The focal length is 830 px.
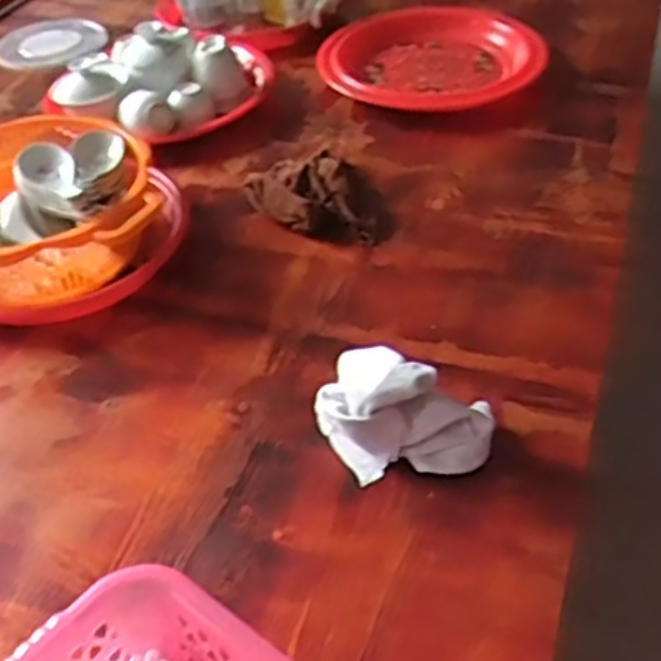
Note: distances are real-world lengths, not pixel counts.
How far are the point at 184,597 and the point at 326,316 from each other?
300mm

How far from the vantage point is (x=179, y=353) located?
0.65m

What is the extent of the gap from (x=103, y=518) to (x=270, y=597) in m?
0.12

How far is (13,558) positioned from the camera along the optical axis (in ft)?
1.72

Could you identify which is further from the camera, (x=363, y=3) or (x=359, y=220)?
(x=363, y=3)

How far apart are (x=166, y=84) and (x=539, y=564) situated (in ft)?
2.06

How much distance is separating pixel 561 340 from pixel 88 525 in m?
0.37

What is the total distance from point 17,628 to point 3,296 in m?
0.29

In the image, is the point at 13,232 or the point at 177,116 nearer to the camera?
the point at 13,232

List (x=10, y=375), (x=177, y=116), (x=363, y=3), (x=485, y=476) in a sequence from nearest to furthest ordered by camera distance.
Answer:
(x=485, y=476)
(x=10, y=375)
(x=177, y=116)
(x=363, y=3)

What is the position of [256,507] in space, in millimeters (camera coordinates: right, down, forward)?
(-48, 115, 540)

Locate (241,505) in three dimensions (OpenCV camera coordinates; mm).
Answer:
(-58, 114, 542)

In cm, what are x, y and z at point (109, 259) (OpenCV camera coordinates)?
(-18.8, -6.1, 69.8)

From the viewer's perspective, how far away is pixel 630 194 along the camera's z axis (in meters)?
0.79

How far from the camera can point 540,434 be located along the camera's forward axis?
1.888 ft

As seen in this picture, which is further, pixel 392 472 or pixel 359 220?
pixel 359 220

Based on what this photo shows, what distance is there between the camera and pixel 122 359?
0.65 m

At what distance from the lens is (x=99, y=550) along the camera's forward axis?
524 mm

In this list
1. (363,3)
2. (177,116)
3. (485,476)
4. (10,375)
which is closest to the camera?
(485,476)

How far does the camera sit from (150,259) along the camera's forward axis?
0.75 m

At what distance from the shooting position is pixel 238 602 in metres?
0.50

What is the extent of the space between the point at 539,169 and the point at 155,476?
1.659 feet

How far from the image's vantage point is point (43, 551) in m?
0.53
